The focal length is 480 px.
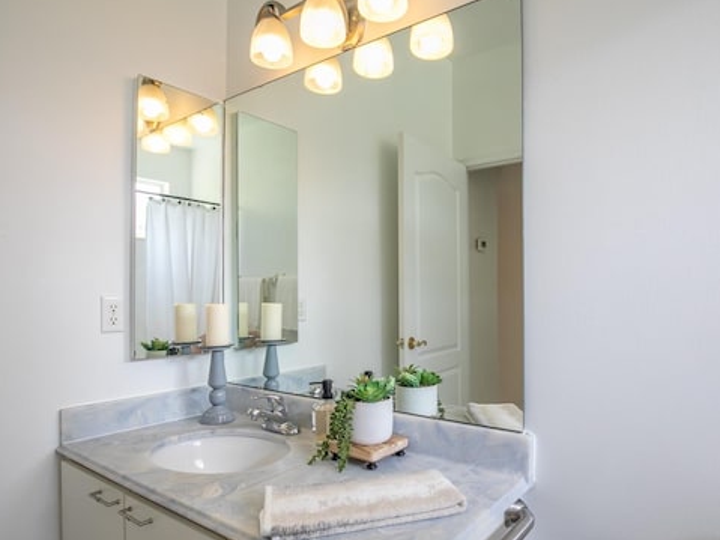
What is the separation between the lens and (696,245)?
0.88 m

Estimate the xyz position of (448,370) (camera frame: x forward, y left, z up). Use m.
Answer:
(1.26, -0.24, -0.27)

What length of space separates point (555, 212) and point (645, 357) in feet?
1.13

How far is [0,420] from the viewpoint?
4.19 feet

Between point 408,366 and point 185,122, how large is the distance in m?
1.14

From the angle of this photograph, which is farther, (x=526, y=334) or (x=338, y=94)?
(x=338, y=94)

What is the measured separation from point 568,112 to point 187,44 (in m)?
1.34

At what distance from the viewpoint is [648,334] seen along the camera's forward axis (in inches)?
36.4

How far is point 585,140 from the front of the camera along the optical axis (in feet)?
3.29

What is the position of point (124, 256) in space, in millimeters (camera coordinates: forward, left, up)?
(1507, 737, 43)

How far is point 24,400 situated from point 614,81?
165 centimetres

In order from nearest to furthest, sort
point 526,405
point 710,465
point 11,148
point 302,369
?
1. point 710,465
2. point 526,405
3. point 11,148
4. point 302,369

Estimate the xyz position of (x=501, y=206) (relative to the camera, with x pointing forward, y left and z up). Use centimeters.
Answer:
(116, -35, 16)

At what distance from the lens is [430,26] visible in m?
1.26

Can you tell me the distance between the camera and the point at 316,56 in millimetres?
1557

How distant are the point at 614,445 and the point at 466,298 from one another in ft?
1.52

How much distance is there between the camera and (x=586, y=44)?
100 cm

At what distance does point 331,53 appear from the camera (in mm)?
1512

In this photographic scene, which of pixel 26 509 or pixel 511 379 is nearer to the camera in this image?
pixel 511 379

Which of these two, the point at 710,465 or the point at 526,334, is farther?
the point at 526,334

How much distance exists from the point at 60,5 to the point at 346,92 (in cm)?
85

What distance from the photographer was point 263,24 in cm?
146

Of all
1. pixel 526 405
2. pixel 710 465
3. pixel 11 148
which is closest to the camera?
pixel 710 465
